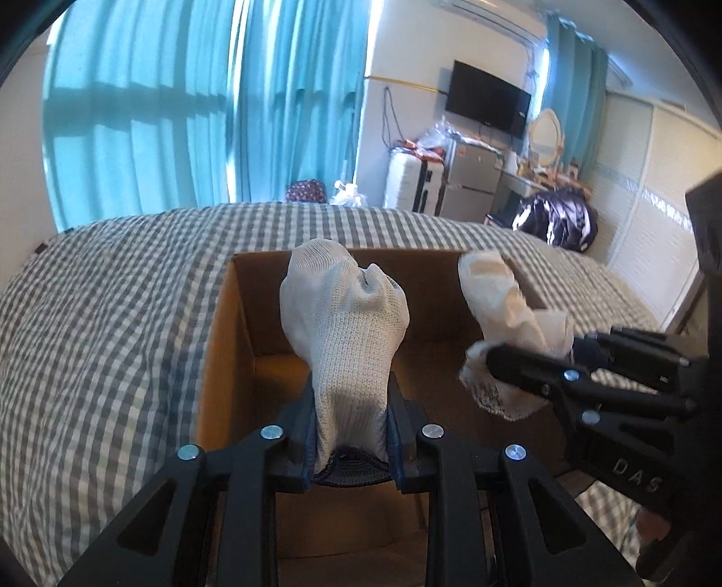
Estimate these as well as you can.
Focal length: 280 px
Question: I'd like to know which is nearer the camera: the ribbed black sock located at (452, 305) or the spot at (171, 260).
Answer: This photo doesn't show any ribbed black sock.

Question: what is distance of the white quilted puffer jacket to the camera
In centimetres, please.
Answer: There isn't a white quilted puffer jacket in this view.

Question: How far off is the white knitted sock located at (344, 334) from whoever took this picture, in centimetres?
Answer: 11.0 centimeters

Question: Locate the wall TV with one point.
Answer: (490, 106)

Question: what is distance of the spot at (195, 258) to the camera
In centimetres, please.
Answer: 31.2 centimeters

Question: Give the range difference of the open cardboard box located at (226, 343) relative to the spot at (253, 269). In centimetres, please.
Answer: -3.0 centimeters

